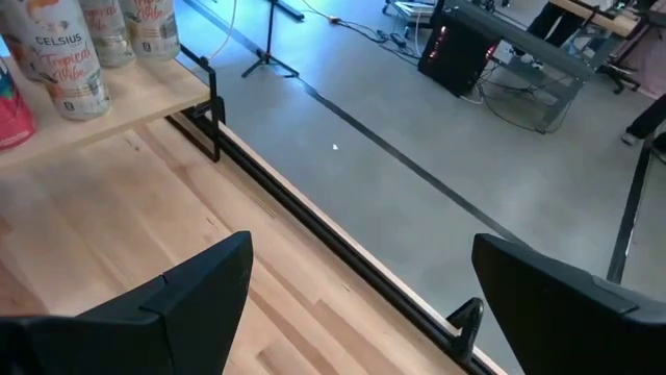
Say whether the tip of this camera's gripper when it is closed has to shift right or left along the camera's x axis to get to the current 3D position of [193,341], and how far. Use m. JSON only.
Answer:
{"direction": "left", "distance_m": 0.041}

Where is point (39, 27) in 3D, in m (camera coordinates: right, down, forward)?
(-0.284, -0.150, 0.315)

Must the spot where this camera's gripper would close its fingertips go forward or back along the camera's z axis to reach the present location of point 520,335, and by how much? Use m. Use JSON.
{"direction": "back", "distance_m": 0.024}

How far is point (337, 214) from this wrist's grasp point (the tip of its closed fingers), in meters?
1.595

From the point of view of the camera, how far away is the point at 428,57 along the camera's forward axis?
2827 mm

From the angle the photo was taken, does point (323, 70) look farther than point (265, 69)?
Yes

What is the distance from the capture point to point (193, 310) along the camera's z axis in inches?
2.68

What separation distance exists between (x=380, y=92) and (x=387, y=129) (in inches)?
17.72

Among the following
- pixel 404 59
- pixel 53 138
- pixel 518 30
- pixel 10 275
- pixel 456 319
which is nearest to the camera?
pixel 53 138

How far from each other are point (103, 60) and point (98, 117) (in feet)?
0.376

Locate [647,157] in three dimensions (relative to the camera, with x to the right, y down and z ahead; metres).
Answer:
(2.621, -0.250, 2.836)

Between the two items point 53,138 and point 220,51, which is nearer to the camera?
point 53,138

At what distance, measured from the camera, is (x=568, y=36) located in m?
2.934

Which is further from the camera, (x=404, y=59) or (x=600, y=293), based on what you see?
(x=404, y=59)

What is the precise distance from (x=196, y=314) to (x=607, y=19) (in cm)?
289.7

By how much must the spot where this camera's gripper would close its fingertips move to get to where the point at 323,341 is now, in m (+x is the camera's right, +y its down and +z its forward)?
(-0.032, 0.183, 0.331)

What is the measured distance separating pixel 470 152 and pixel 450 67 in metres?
0.864

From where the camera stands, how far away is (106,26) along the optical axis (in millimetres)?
434

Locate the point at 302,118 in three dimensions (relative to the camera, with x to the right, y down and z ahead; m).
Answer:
(-0.237, -0.438, 2.137)

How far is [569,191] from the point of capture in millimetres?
2272

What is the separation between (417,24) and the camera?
329.8 centimetres

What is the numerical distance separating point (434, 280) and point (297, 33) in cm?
232.7

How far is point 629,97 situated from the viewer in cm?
362.0

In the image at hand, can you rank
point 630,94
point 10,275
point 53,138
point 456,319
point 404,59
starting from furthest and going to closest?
point 630,94 → point 404,59 → point 456,319 → point 10,275 → point 53,138

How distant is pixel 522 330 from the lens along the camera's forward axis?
0.084 metres

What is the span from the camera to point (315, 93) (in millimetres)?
2355

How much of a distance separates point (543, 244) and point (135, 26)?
2106 mm
